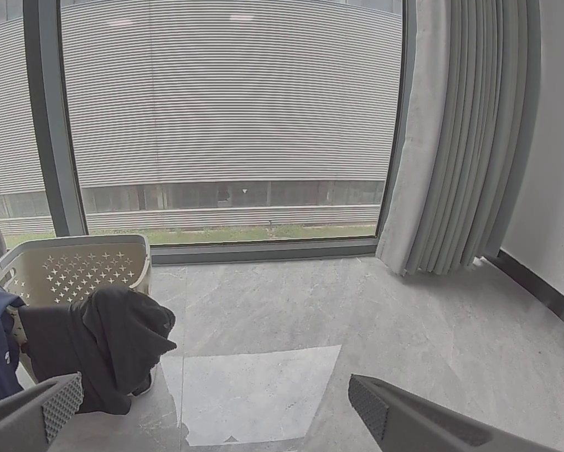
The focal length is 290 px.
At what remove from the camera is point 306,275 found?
121.8 centimetres

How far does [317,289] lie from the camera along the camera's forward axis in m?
1.128

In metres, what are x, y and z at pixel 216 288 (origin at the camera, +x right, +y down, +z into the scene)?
(-0.243, 0.241, 1.064)

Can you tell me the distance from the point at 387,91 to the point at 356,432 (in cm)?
127.7

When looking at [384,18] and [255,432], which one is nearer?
[255,432]

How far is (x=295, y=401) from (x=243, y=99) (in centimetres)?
104.0

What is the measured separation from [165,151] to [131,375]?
2.860 ft

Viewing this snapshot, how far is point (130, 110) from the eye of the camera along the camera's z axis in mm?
962

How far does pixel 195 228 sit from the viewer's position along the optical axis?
124.0 cm

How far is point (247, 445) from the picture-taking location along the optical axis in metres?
0.541

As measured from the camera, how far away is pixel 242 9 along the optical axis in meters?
0.936

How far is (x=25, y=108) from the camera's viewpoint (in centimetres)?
79.1

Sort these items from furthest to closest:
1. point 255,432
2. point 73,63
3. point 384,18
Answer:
1. point 384,18
2. point 73,63
3. point 255,432

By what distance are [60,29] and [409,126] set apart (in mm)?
1392

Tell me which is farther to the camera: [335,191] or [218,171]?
[335,191]

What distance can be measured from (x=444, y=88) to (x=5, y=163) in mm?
1757

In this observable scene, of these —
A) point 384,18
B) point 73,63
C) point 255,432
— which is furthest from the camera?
point 384,18

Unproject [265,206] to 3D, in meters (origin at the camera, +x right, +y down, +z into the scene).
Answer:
(-0.070, -0.085, 1.296)

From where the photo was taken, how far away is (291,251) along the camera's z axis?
4.356ft

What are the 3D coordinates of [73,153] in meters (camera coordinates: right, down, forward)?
(-0.826, -0.306, 0.946)

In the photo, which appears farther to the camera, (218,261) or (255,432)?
(218,261)

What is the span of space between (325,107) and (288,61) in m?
0.243

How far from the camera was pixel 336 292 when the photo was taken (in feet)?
3.712
